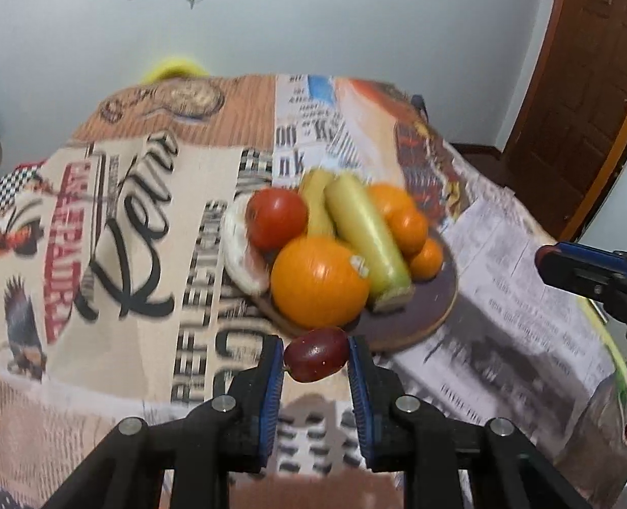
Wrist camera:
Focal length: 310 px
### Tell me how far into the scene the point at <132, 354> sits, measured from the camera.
Approximately 18.8 cm.

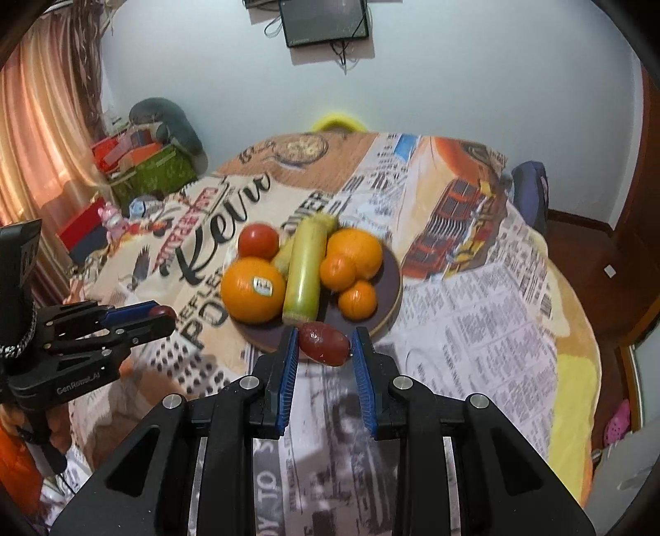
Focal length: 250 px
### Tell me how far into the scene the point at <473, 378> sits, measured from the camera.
Approximately 18.6 cm.

